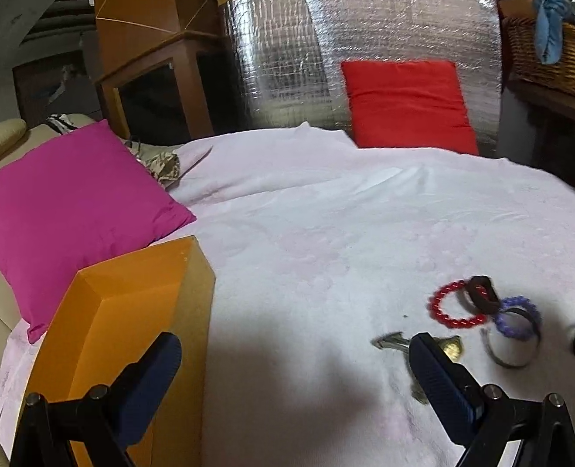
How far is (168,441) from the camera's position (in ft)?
0.397

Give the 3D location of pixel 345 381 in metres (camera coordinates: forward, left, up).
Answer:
(0.187, -0.046, -0.118)

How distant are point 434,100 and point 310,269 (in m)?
0.735

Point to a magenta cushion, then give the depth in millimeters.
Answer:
[71, 216], 348 millimeters

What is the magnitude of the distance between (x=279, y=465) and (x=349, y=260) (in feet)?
0.751

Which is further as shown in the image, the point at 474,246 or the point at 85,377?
the point at 474,246

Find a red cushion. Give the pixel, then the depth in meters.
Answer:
(407,103), 0.694 meters

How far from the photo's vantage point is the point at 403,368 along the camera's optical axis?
0.184 meters

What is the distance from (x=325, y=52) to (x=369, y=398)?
0.995m

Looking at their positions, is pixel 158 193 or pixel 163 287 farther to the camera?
pixel 158 193

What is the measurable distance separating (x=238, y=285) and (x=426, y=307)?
208 mm

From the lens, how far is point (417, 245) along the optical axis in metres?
0.303

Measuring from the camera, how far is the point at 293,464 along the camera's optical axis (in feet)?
0.443

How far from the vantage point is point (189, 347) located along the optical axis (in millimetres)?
200

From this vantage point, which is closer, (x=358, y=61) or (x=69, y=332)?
(x=69, y=332)

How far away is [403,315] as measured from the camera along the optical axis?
22.9cm

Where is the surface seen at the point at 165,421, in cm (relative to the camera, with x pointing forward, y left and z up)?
(12.9, 8.1, -11.9)

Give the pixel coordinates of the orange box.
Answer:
(119, 321)

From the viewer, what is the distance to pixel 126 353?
0.779 ft

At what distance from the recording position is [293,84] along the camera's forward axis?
88.9cm
